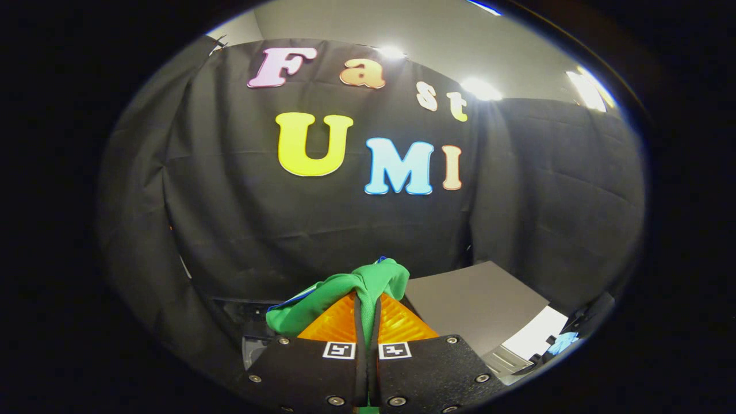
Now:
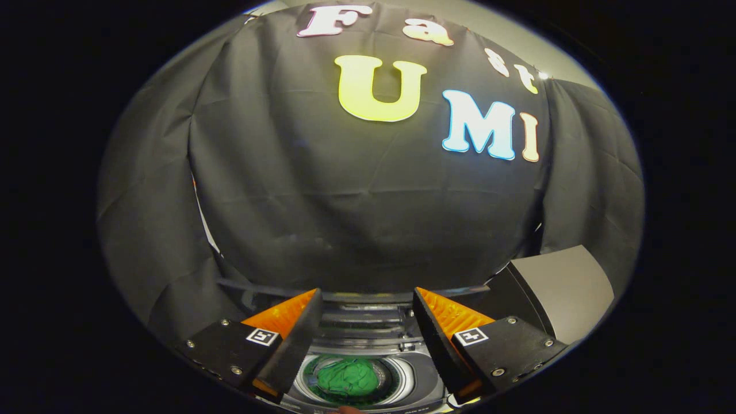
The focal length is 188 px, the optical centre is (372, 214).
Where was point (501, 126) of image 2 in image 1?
[418, 165]
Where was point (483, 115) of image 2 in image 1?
[401, 158]
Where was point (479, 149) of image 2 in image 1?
[398, 189]
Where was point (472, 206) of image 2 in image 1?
[397, 236]
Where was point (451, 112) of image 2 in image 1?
[372, 159]
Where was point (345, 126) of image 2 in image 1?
[285, 182]
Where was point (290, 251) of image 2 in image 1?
[250, 283]
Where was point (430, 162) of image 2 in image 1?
[355, 205]
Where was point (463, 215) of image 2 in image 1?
[390, 245]
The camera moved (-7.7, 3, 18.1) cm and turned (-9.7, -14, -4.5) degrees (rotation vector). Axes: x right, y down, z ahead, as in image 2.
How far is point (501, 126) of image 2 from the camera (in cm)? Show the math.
Match in image 1: (418, 165)
Lens distortion: too large to triangulate
Estimated depth ≈ 58.2 cm
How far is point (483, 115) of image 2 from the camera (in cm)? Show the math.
Match in image 1: (401, 158)
Lens distortion: too large to triangulate
Estimated depth ≈ 56.5 cm
